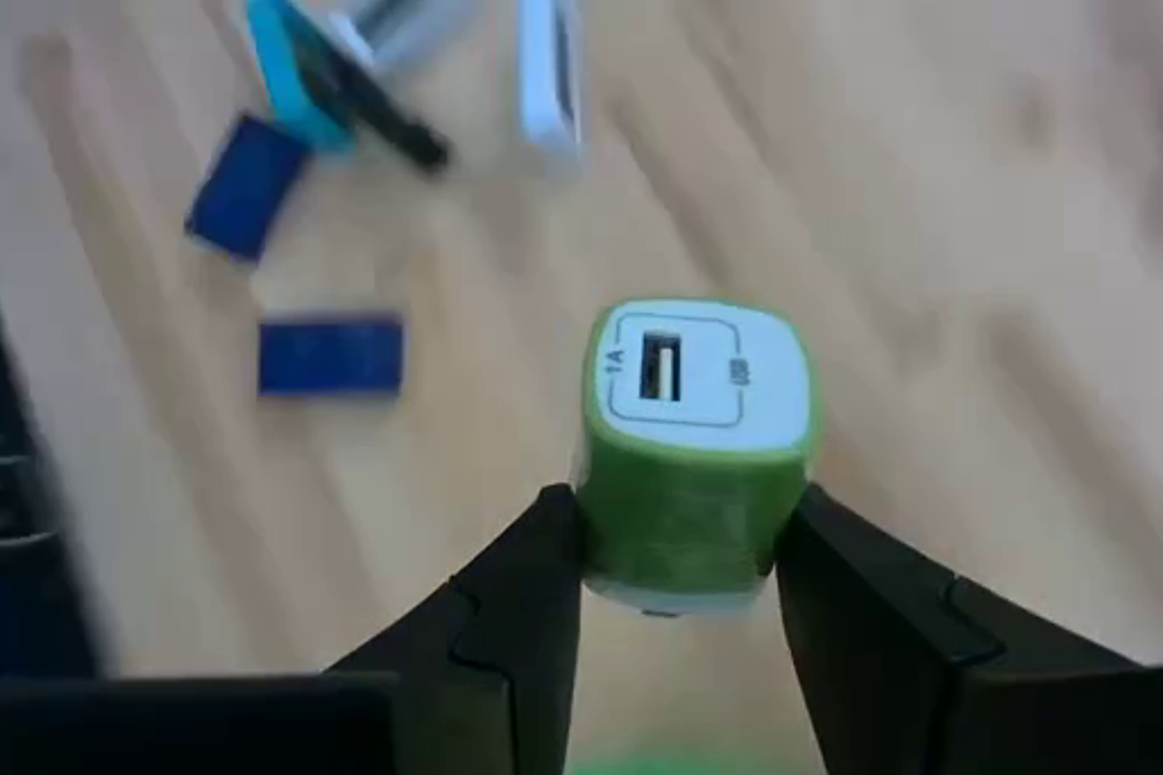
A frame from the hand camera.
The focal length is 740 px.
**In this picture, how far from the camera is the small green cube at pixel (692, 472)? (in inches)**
3.3 in

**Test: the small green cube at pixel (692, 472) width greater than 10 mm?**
Yes

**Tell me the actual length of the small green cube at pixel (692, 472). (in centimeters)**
4.3 cm

